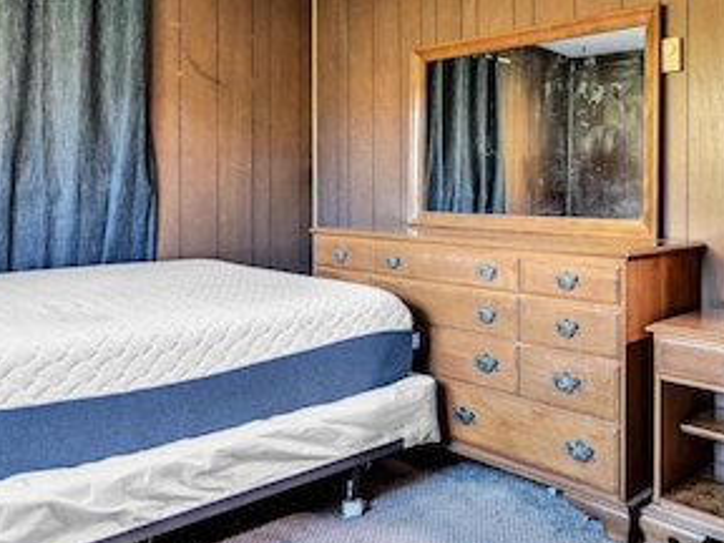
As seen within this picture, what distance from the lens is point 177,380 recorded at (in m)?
2.23

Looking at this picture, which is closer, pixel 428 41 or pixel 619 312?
pixel 619 312

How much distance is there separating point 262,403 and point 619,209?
1.52 m

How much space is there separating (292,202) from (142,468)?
93.5 inches

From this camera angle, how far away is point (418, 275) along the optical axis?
2.98 meters

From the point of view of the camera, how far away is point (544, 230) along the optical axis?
3054 mm

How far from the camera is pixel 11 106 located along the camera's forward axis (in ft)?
10.6

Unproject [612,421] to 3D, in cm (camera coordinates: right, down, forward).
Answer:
(81, 47, 237)

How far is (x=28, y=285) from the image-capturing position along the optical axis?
2.89 m

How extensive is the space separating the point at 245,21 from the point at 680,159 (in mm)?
2485

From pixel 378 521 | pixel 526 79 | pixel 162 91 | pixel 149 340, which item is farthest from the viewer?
pixel 162 91

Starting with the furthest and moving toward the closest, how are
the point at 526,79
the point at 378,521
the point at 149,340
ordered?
1. the point at 526,79
2. the point at 378,521
3. the point at 149,340

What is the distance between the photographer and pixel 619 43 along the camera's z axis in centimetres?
274

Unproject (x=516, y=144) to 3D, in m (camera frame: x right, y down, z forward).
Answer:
(0.69, -0.57, 3.16)

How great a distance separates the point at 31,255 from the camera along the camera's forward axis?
133 inches

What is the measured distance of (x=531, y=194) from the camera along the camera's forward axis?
10.1ft

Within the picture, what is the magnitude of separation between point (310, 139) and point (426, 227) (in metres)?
1.08

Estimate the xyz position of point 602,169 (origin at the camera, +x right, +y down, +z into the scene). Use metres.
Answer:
(0.96, -0.41, 2.83)

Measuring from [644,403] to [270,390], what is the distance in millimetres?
1219

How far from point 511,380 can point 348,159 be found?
1.90 m

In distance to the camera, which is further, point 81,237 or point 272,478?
point 81,237

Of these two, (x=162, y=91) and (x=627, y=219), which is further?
(x=162, y=91)

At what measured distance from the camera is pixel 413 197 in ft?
12.2
